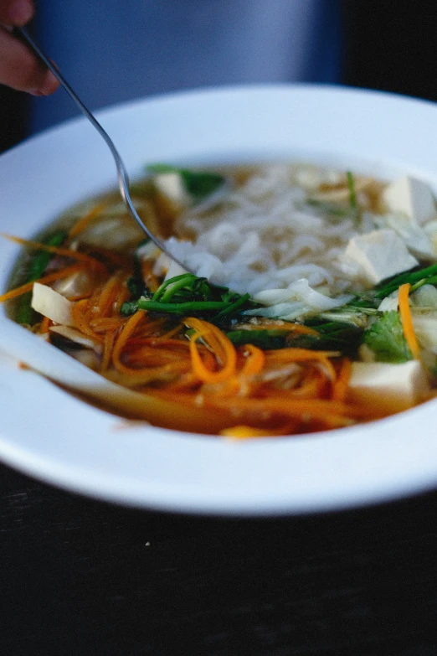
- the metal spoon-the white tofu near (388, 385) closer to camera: The white tofu
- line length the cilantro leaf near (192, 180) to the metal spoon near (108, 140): 3.3 in
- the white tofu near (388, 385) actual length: 1.2 in
